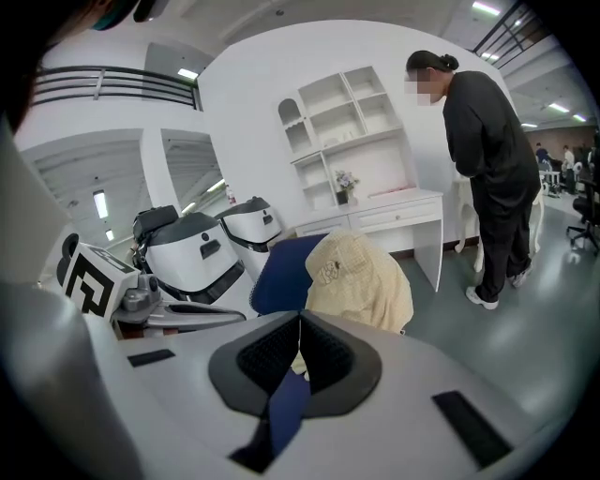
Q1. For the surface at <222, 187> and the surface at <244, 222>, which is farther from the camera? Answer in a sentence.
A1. The surface at <222, 187> is deeper.

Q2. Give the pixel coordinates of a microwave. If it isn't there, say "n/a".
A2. n/a

